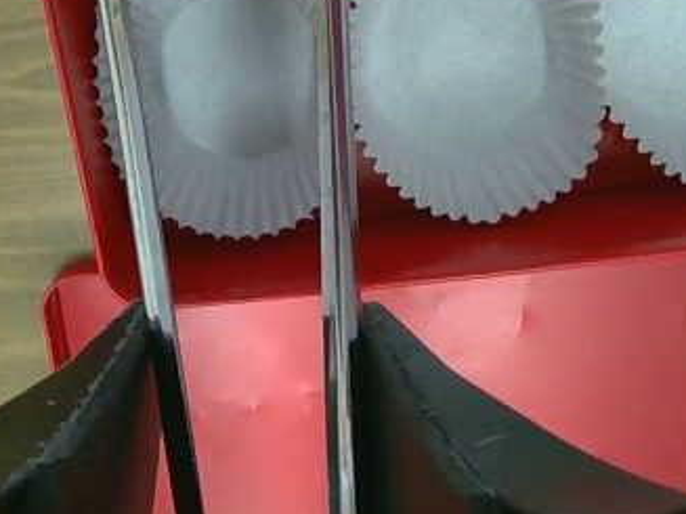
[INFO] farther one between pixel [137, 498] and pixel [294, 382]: pixel [294, 382]
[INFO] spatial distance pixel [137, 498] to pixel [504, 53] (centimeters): 15
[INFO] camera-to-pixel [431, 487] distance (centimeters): 8
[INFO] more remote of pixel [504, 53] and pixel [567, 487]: pixel [504, 53]
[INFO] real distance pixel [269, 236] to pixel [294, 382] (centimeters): 6
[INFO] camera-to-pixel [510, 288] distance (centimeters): 26
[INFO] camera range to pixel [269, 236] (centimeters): 23
